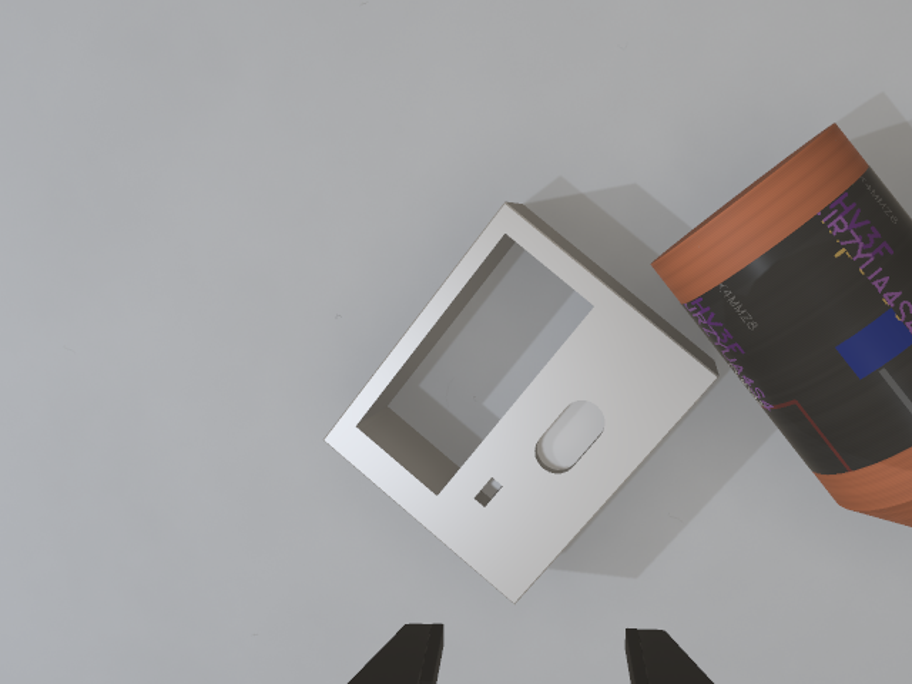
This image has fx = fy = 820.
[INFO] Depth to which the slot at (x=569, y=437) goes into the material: 0.4 cm
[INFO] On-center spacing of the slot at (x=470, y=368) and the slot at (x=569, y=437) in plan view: 3.9 cm
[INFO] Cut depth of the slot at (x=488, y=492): 0.9 cm
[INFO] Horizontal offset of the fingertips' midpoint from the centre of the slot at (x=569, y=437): 1.0 cm
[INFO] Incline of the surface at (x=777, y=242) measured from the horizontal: 5 degrees
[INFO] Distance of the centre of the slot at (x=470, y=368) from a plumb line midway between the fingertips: 4.9 cm
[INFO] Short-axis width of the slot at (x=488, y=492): 0.5 cm
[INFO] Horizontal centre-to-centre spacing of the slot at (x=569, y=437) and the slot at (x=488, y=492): 3.3 cm
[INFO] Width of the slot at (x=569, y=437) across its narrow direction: 1.4 cm
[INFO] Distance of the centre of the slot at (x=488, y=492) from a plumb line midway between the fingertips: 3.8 cm
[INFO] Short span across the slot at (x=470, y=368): 3.6 cm
